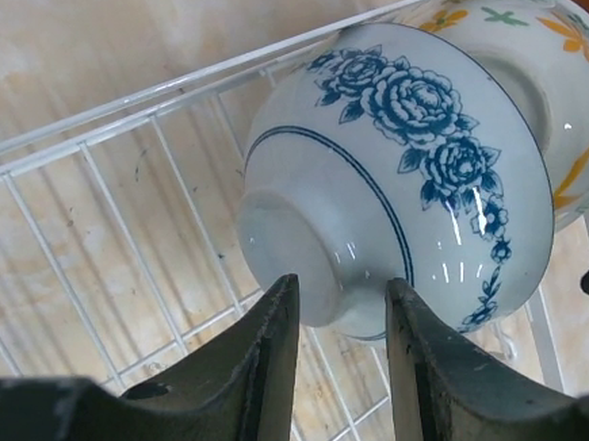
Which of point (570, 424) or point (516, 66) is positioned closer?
point (570, 424)

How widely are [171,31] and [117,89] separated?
0.123 feet

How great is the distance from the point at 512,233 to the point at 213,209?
156 mm

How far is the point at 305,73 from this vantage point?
16.4 cm

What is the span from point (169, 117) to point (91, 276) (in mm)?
80

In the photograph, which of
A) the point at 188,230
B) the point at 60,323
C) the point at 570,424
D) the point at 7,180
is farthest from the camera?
the point at 188,230

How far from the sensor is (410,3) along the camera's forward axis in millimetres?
175

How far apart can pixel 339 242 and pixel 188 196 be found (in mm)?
130

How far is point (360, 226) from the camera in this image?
0.469 feet

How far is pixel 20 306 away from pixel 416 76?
0.610ft

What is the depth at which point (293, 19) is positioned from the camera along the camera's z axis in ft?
0.905

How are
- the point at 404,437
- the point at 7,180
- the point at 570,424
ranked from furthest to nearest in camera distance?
the point at 7,180
the point at 404,437
the point at 570,424

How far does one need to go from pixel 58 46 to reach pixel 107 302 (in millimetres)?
112

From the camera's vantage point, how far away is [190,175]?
25.7cm

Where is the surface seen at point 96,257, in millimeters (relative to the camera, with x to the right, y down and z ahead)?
(-87, 16, 241)

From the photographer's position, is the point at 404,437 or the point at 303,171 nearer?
the point at 404,437

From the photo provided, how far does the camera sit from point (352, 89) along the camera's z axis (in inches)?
5.86

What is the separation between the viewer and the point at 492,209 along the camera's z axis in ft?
0.462

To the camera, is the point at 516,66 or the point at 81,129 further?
the point at 81,129

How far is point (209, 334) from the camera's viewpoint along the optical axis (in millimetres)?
267

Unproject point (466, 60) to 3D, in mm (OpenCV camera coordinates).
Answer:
(50, -46, 149)

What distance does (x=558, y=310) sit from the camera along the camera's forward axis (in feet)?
1.278

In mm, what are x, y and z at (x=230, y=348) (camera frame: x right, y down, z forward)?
(-11, 23, 95)
